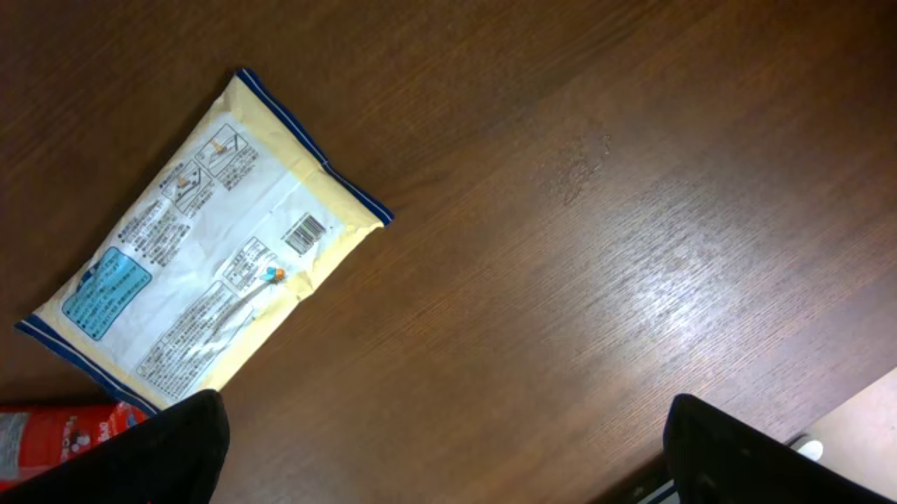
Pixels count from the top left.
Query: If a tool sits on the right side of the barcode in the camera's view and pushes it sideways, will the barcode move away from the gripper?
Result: Yes.
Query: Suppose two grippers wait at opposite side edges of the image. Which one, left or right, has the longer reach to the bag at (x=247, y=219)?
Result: Right.
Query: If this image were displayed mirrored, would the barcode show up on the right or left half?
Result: Right.
